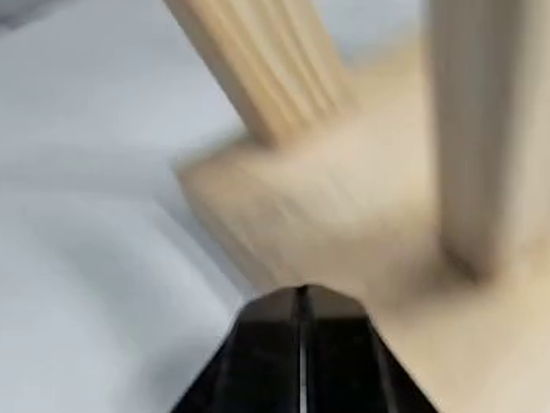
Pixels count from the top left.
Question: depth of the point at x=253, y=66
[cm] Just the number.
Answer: 17.1

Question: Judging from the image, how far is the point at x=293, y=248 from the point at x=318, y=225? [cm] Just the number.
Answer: 1.3

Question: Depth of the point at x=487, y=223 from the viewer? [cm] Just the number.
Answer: 11.0

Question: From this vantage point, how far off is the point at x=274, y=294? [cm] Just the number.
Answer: 8.7

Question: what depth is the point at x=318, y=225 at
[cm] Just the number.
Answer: 15.7

